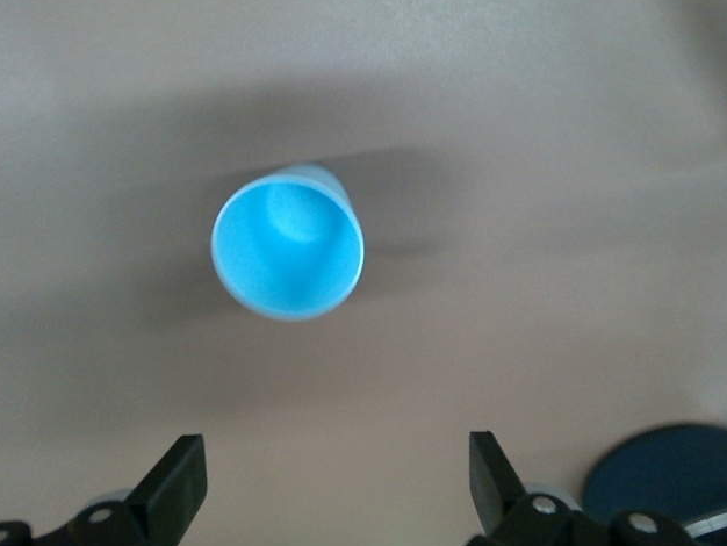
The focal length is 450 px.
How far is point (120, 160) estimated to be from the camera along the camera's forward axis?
28.8 centimetres

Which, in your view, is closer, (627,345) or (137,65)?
(137,65)

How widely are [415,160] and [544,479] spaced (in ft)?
1.058

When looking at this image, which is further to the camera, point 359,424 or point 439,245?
point 359,424

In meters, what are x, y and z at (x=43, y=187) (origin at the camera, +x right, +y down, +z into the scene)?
(-0.210, -0.056, 0.295)

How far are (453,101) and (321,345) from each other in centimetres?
19.8

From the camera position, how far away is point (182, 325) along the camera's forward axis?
34.1 centimetres

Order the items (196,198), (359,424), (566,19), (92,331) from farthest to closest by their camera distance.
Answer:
(359,424) > (92,331) > (196,198) > (566,19)

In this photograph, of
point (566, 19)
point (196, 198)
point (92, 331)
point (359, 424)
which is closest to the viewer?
point (566, 19)

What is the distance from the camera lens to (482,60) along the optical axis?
0.867 feet

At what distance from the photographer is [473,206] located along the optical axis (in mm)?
302

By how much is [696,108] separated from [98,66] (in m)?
0.365

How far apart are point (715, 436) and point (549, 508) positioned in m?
0.393

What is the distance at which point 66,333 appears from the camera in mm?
344

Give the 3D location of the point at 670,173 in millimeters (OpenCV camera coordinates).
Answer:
(203, -66, 292)

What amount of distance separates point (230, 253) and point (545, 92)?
0.691 ft

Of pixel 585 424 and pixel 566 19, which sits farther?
pixel 585 424

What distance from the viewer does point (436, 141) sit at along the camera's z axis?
284 millimetres

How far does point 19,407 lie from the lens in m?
0.374

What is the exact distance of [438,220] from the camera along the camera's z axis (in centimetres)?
30.6

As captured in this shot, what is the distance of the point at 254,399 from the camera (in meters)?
0.371

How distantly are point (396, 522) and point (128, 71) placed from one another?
439 mm

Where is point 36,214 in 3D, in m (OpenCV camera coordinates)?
(-0.221, -0.040, 0.303)
